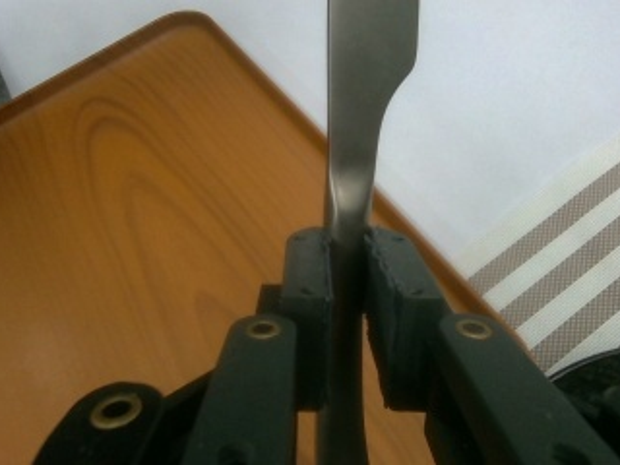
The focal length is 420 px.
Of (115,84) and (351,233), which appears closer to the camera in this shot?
(351,233)

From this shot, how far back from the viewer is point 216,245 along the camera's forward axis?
25.3 cm

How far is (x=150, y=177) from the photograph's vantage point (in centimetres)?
28.2

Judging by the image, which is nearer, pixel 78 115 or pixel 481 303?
pixel 481 303

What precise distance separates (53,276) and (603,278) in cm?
31.3

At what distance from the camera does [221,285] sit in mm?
240

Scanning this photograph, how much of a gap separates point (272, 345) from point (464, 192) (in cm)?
21.5

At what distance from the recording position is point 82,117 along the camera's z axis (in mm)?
316

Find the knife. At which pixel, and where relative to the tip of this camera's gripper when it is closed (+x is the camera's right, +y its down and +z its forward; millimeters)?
(369,78), offset (2, -34, -37)

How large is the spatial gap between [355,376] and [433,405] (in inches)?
0.99

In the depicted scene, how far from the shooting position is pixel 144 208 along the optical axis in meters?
0.272

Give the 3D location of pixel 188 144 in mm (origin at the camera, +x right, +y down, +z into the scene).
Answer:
(-84, -61, 290)

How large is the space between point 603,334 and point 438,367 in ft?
0.606

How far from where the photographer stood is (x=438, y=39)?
31.0 centimetres

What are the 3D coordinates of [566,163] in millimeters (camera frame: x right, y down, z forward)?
(153, -41, 251)

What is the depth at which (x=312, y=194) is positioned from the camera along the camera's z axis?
26.0cm

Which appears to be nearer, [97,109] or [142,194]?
[142,194]

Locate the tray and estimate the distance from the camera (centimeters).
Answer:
(92, 212), 27.6 centimeters

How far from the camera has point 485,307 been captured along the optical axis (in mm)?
209
